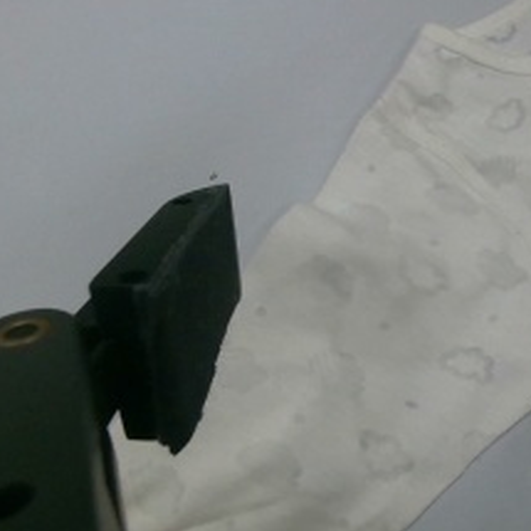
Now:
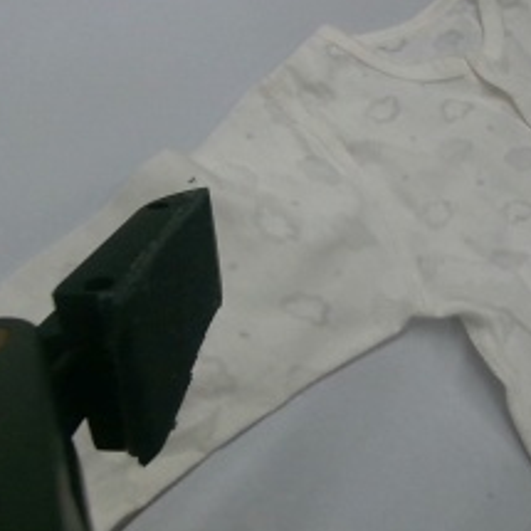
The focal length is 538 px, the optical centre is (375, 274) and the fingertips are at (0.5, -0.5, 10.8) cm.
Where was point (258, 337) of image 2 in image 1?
[426, 405]
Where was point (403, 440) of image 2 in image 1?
out of view
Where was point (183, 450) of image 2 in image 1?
out of view
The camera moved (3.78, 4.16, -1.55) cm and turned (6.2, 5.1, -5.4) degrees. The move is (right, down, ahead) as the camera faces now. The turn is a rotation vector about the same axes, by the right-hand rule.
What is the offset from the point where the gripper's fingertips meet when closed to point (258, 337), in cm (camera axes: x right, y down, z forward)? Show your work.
Match in image 1: (426, 405)
Lens distortion: small
Corrected for the turn = (426, 405) rotated by (-6.2, -5.1, 5.4) degrees = (363, 470)
Shift in y = 470 − 337 = 133 px
Pixels from centre = 470 − 274 = 196 px
Depth = (focal length × move down − pixels from centre × move ahead) / shift = (538 × 4.16 − 196 × (-1.55)) / 133 = (2238.08 − (-303.8)) / 133 = 2541.88 / 133 = 19.1 cm
Right of the camera = (x − centre x) × depth / focal length = (258 − 375) × 19.1 / 538 = -4.2 cm
Down from the camera = (y − centre y) × depth / focal length = (337 − 274) × 19.1 / 538 = 2.2 cm
Offset = (right, down, depth) − fingertips = (-4.2, 2.2, 19.1) − (0.5, -0.5, 10.8) = (-4.7, 2.7, 8.3) cm
If I closed now, would that point be between the fingertips? no
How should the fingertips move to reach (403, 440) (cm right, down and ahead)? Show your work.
Match in image 1: out of view, so can't triangulate
Estimated depth ≈ 18.6 cm
Right of the camera = (x − centre x) × depth / focal length = (403 − 375) × 18.6 / 538 = 1.0 cm
Down from the camera = (y − centre y) × depth / focal length = (440 − 274) × 18.6 / 538 = 5.7 cm
Offset = (right, down, depth) − fingertips = (1.0, 5.7, 18.6) − (0.5, -0.5, 10.8) = (0.5, 6.2, 7.8) cm
If I closed now, would that point be between the fingertips? no
